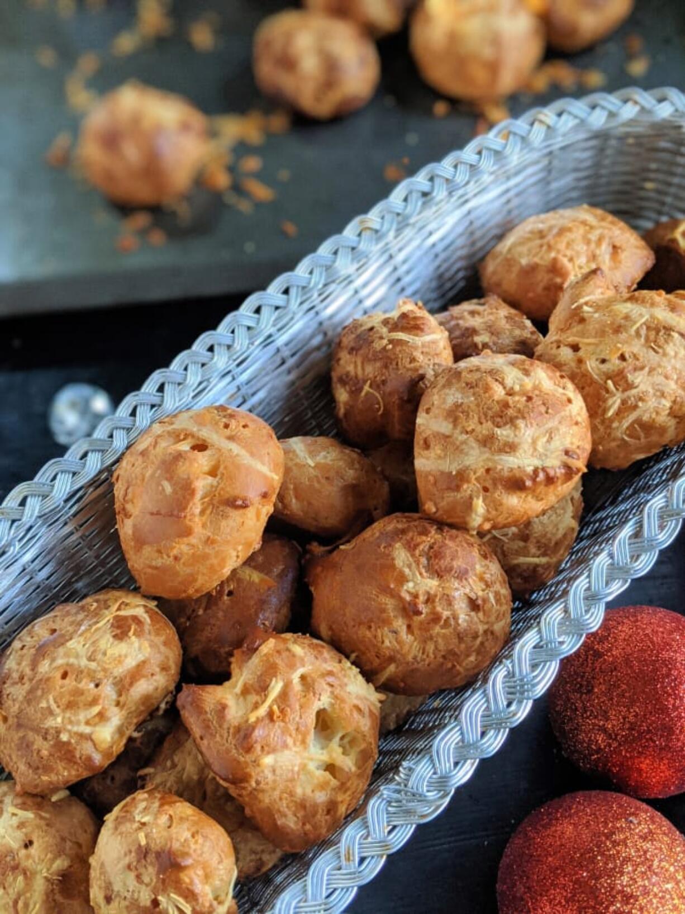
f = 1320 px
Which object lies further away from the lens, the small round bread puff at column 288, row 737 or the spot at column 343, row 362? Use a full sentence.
Seen from the camera, of the small round bread puff at column 288, row 737 and the spot at column 343, row 362 the further one is the spot at column 343, row 362.
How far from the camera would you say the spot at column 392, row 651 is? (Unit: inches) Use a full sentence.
The estimated depth of the spot at column 392, row 651 from the camera is 12.9 inches.
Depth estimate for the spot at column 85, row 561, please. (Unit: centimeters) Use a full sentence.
From where the picture was taken, the spot at column 85, row 561 is about 36.5 centimeters away.
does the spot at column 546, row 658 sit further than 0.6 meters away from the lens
no
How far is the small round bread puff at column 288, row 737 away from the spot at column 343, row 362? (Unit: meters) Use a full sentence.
From the small round bread puff at column 288, row 737 to the spot at column 343, row 362 it is 0.113 meters.
